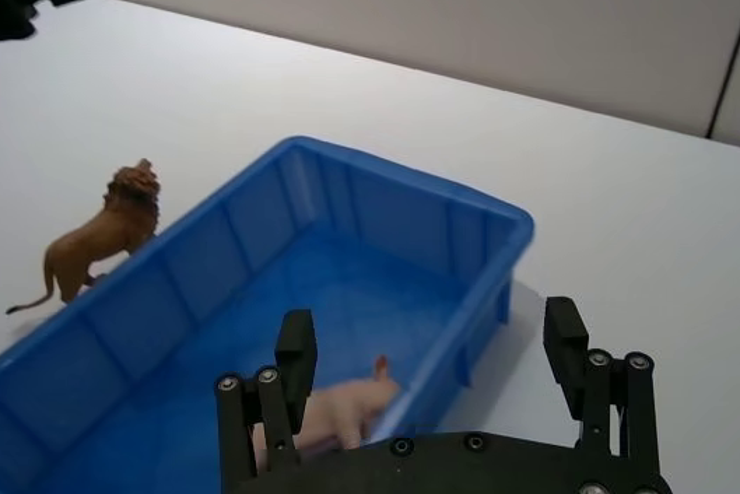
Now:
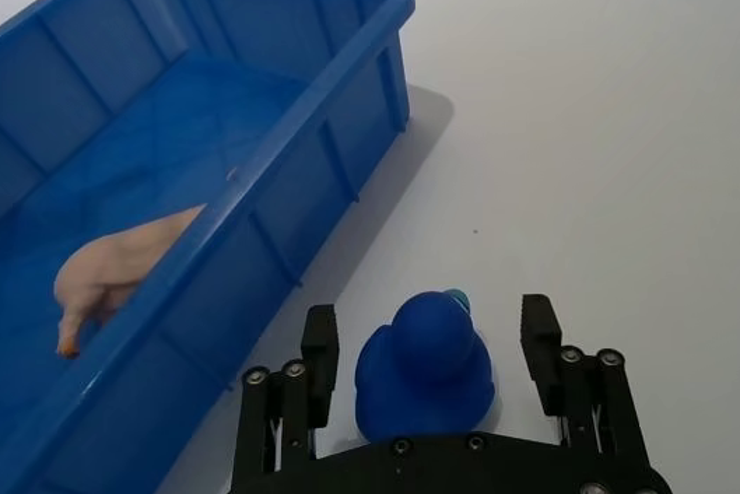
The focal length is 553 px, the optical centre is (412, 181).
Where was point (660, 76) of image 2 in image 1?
[726, 296]
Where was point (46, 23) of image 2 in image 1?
[226, 206]
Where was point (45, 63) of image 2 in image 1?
[218, 236]
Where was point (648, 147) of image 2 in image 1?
[719, 366]
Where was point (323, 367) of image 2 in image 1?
on the gripper
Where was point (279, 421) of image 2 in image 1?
on the gripper
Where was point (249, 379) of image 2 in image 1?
on the gripper
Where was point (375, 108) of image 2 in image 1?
[492, 310]
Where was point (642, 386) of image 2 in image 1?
out of view
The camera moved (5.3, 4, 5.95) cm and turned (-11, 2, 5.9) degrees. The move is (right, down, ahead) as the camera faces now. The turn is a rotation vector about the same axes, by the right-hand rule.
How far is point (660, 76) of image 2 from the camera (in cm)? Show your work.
Same point in image 1: (726, 296)
Lens distortion: small
With the camera's turn undone = (726, 296) rotated by (11, -2, -5.9) degrees = (701, 157)
Parallax in y = 157 - 76 = 81 px
Pixels from centre = 157 - 181 = -24 px
Depth = (focal length × move down - pixels from centre × move ahead) / parallax = (553 × 4 - (-24) × 5.95) / 81 = (2212 - (-142.8)) / 81 = 2354.8 / 81 = 29.1 cm
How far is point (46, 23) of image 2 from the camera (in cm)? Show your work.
Same point in image 1: (226, 206)
Lens distortion: small
With the camera's turn undone = (226, 206) rotated by (11, -2, -5.9) degrees = (201, 120)
Parallax in x = 201 - 46 = 155 px
Pixels from centre = 201 - 412 = -211 px
Depth = (focal length × move right - pixels from centre × move ahead) / parallax = (553 × 5.3 - (-211) × 5.95) / 155 = (2930.9 - (-1255.45)) / 155 = 4186.35 / 155 = 27.0 cm
